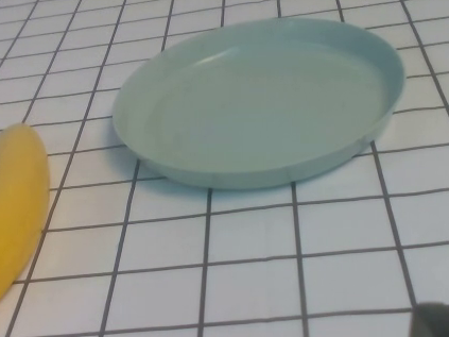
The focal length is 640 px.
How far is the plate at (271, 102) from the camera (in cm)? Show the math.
Actual span ≈ 20.6 cm
Edge pixels: (114, 126), (404, 82)
Span in the image = √((404 - 114)² + (126 - 82)²) = 293 px
Depth = focal length · actual span / span in the image = 640 · 20.6 / 293 = 45.0 cm
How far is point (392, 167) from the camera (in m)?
0.403
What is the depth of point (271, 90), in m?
0.500
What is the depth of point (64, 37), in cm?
66.9
